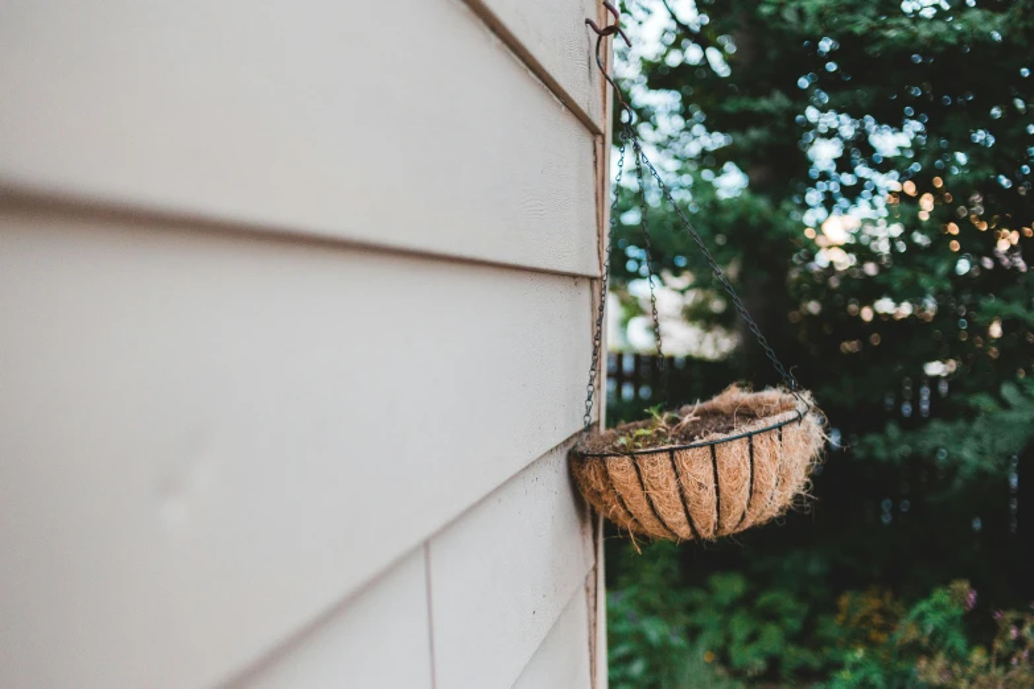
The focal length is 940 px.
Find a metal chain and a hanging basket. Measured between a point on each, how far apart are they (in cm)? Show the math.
Metal chain: at (604, 295), depth ≈ 131.4 cm
Hanging basket: at (703, 465), depth ≈ 109.4 cm
Gap across the image ≈ 23.0 cm
Depth gap = 131.4 − 109.4 = 22.0 cm
Total distance = √(gap across the image² + depth gap²) = √(23.0² + 22.0²) = 31.8 cm
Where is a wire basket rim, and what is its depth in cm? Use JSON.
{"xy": [696, 445], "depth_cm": 108.7}
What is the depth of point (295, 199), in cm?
66.5
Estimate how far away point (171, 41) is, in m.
0.59
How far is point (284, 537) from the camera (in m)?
0.67
